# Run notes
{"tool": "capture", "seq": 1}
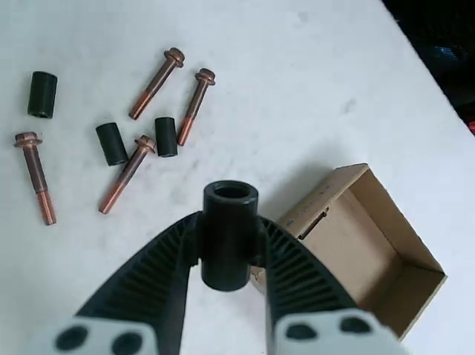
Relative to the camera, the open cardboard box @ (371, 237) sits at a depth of 37.2 cm.
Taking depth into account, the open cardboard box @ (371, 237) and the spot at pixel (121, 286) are 33.2 cm apart.
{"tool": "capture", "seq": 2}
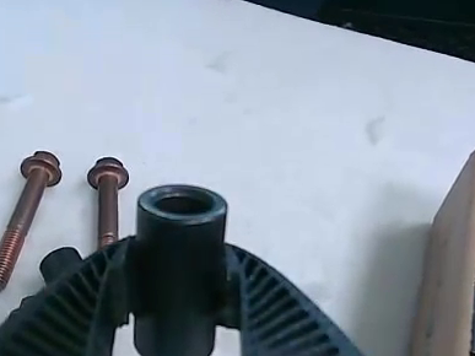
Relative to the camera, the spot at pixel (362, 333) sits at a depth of 24.0 cm.
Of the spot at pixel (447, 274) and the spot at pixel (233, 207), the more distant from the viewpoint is the spot at pixel (233, 207).
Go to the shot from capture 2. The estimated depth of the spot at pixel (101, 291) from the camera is 10.8 cm.
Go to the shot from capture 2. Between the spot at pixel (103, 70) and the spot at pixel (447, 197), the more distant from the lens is the spot at pixel (103, 70).
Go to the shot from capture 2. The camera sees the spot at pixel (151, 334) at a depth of 12.5 cm.
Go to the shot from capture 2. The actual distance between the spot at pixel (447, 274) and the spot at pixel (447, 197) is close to 6.6 cm.
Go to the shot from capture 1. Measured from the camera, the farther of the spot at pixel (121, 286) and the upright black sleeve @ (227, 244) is the upright black sleeve @ (227, 244).
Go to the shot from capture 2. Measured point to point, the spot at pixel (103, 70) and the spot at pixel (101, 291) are 26.1 cm apart.
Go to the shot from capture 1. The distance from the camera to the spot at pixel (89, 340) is 7.2 cm.
